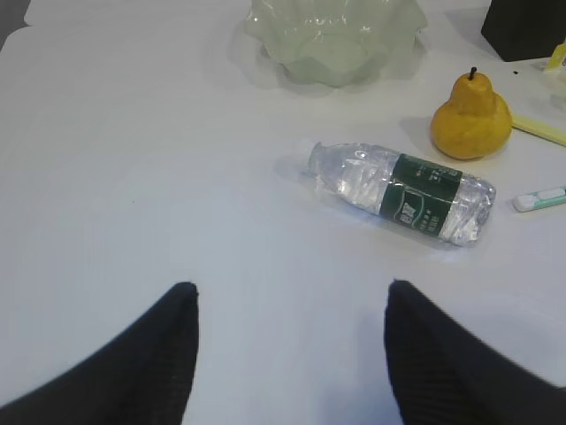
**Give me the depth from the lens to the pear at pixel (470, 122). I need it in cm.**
Looks like 41.9 cm.

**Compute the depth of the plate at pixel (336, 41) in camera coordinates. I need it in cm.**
Depth: 59.6 cm.

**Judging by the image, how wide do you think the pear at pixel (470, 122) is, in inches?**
I'd put it at 2.8 in.

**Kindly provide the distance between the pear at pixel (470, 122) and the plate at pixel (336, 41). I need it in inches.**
Straight line: 9.9 in.

